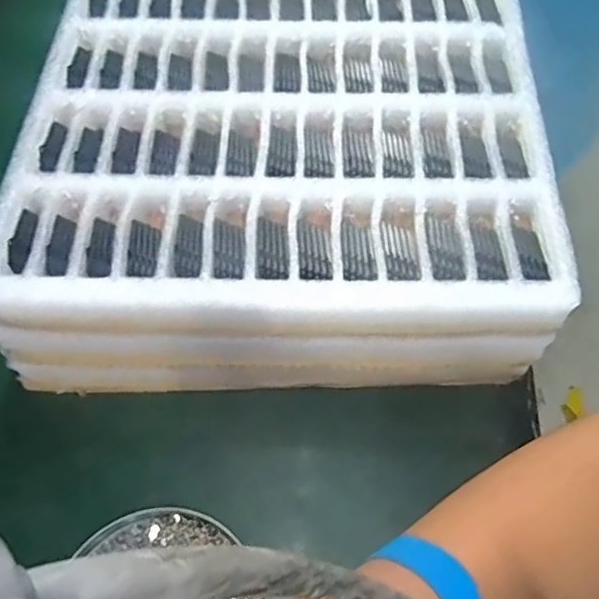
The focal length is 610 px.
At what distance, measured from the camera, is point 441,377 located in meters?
0.40

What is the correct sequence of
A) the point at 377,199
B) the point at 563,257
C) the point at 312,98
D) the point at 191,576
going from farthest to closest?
the point at 312,98
the point at 377,199
the point at 563,257
the point at 191,576

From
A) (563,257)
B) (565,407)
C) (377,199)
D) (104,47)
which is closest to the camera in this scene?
(563,257)

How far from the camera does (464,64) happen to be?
17.58 inches

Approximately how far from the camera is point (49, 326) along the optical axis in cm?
36.7

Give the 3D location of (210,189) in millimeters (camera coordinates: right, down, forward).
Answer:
(-54, -66, 388)

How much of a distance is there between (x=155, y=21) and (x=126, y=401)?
0.28 meters

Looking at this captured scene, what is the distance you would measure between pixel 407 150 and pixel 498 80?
97 millimetres

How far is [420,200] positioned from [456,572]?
0.22 meters

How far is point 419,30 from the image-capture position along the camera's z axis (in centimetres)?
46.8

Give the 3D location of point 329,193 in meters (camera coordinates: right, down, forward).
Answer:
(0.019, -0.065, 0.386)

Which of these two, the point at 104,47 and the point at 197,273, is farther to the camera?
the point at 104,47

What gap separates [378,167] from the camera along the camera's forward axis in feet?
1.29

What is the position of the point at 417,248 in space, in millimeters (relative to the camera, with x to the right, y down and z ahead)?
(68, -29, 354)

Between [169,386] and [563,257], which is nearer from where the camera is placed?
[563,257]

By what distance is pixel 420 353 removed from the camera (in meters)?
0.37

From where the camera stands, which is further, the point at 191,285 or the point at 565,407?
the point at 565,407

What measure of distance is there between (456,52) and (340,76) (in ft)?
0.29

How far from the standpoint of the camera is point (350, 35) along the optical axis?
47.2 cm

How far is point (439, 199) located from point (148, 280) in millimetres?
180

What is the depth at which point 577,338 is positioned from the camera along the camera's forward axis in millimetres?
1145

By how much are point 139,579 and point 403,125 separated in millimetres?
381

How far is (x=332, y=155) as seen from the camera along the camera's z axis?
403mm
